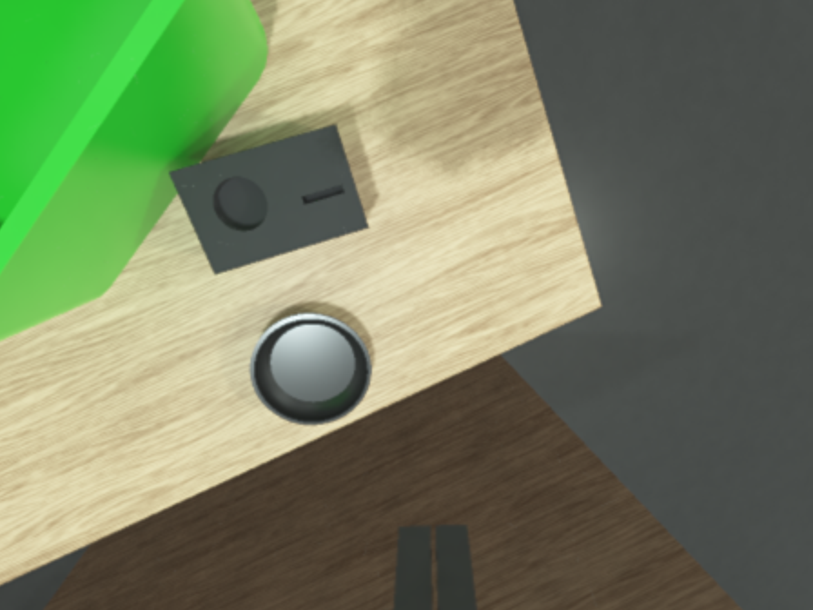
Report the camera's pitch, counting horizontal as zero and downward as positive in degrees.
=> 75
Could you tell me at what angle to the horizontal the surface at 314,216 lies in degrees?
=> 0
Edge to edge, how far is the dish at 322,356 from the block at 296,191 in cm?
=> 5.0
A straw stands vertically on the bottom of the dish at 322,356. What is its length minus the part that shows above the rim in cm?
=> 1.9
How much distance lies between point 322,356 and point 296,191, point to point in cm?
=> 14.8
